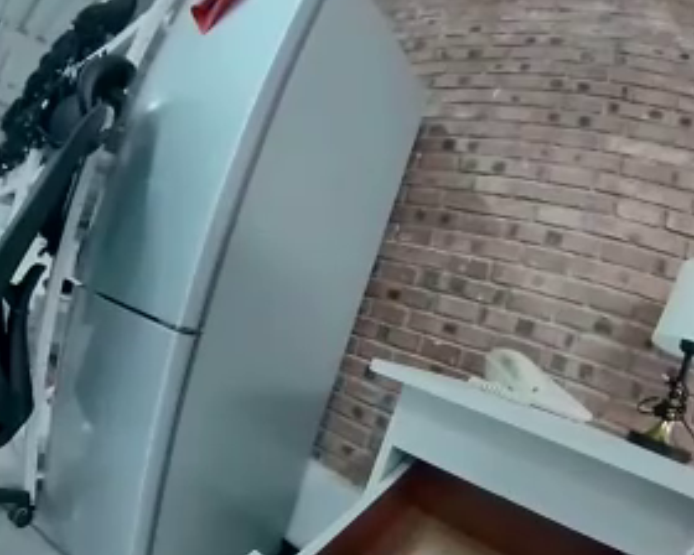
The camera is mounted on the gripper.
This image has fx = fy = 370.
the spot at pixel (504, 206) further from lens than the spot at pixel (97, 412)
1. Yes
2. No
1
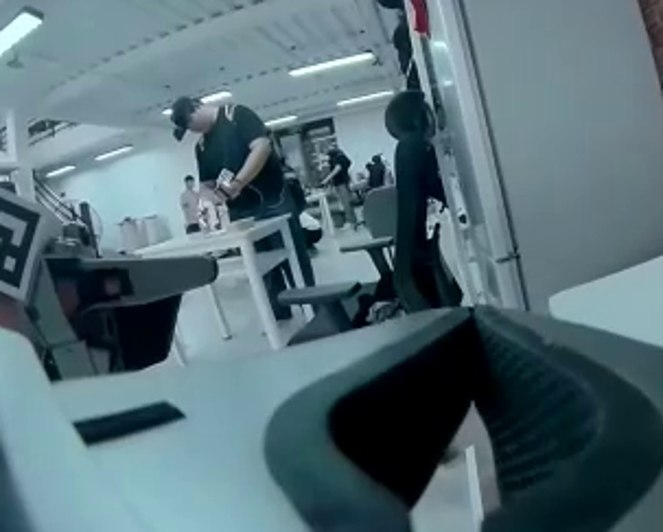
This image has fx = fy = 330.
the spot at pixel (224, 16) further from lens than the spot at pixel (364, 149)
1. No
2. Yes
1
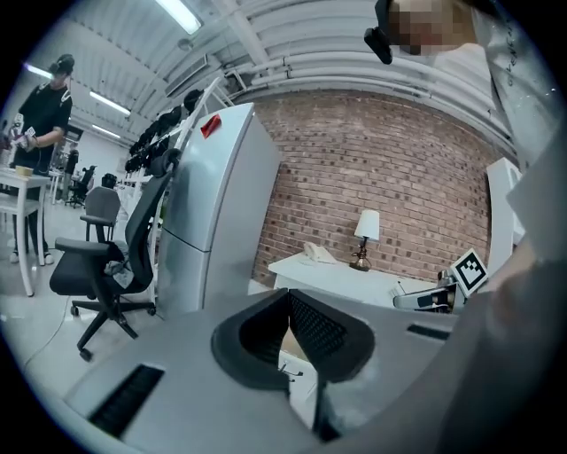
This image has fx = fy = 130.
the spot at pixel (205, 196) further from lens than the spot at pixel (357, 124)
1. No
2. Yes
1
